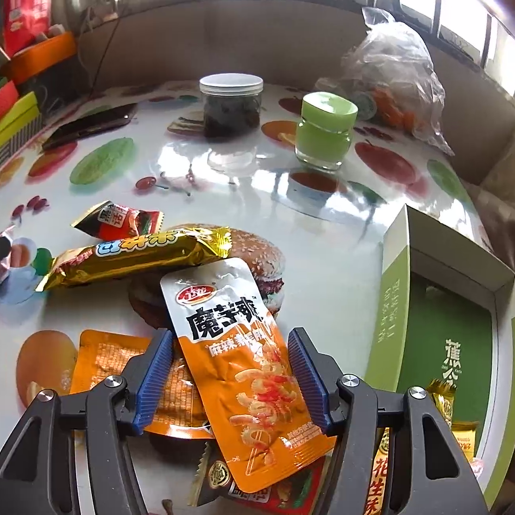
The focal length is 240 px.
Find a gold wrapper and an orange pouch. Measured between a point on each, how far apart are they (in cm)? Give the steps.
Gold wrapper: at (190, 245), depth ≈ 13.4 cm
Orange pouch: at (232, 342), depth ≈ 11.5 cm
Gap across the image ≈ 5.4 cm
Depth gap = 13.4 − 11.5 = 1.9 cm
Straight-line distance = √(gap across the image² + depth gap²) = √(5.4² + 1.9²) = 5.7 cm
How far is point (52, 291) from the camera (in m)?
0.145
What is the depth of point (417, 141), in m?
0.259
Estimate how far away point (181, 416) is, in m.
0.097
